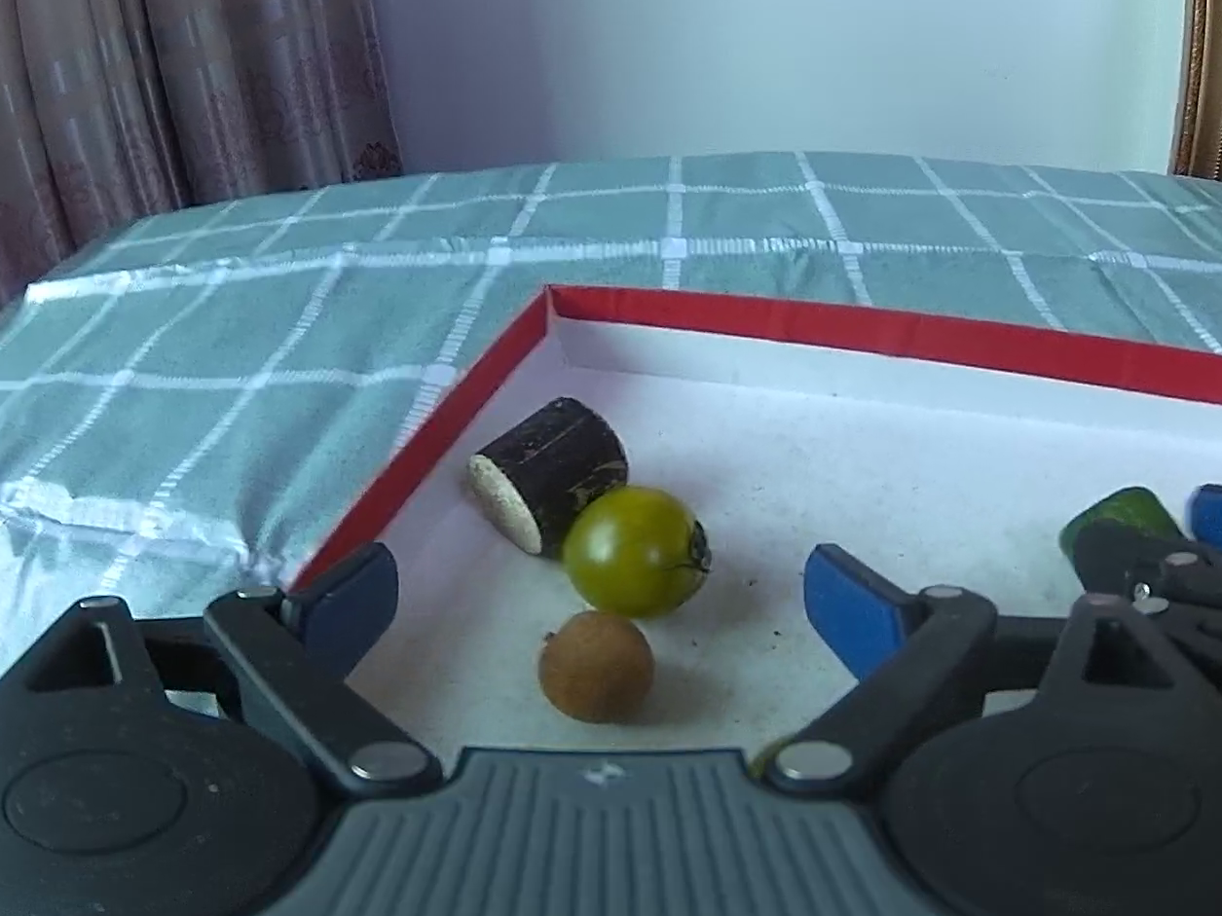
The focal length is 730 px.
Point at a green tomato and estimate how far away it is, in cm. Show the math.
Pixel: (636, 553)
Endpoints: (587, 602), (684, 505)
Size in pixels = sqrt((684 - 587)**2 + (602 - 505)**2) = 137 px
True size ~ 3.4 cm
Distance from the camera = focal length * true size / size in pixels = 730 * 3.4 / 137 = 18.1 cm
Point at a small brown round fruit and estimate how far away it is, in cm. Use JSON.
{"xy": [599, 663], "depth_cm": 14.9}
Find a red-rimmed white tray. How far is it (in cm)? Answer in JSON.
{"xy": [940, 448], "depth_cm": 22.4}
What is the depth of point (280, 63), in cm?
97.4
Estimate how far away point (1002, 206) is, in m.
0.403
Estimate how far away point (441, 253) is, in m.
0.384
